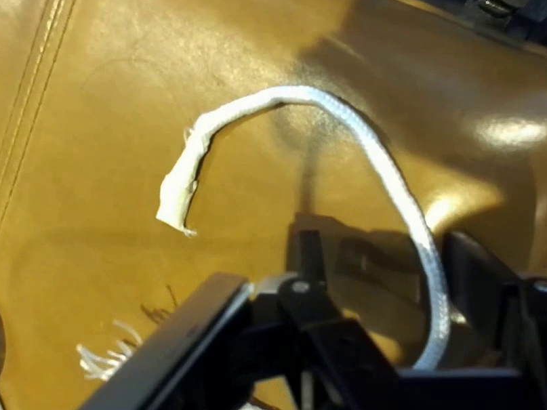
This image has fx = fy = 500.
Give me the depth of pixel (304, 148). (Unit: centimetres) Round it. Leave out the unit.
20
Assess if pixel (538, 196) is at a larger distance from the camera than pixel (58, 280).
Nope.
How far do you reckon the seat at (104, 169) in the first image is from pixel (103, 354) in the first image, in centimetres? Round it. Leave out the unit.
9
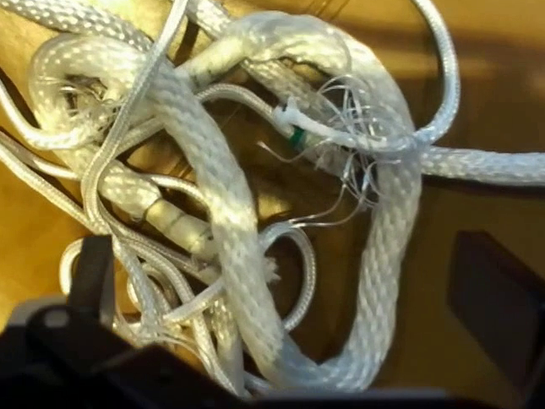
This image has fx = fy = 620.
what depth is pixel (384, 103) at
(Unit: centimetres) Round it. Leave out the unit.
27
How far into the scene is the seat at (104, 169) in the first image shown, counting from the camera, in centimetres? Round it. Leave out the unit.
23
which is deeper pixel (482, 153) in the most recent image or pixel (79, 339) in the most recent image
pixel (482, 153) in the most recent image
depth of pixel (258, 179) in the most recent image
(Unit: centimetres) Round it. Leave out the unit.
30
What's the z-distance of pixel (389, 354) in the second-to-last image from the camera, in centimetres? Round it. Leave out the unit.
20
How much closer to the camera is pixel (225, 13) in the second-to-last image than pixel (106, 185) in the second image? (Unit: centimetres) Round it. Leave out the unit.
8
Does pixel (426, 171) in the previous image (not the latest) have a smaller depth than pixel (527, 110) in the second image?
Yep.
